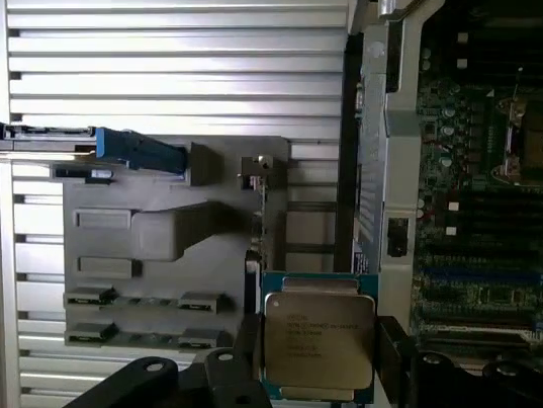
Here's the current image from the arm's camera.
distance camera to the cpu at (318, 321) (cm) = 14.0
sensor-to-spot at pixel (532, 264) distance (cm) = 33.5
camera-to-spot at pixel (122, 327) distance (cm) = 38.6
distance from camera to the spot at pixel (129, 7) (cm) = 37.4
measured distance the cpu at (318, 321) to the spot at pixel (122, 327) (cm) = 30.4
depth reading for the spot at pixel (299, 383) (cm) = 14.1
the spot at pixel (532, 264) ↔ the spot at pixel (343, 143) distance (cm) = 19.7
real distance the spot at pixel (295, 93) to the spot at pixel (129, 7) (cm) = 17.3
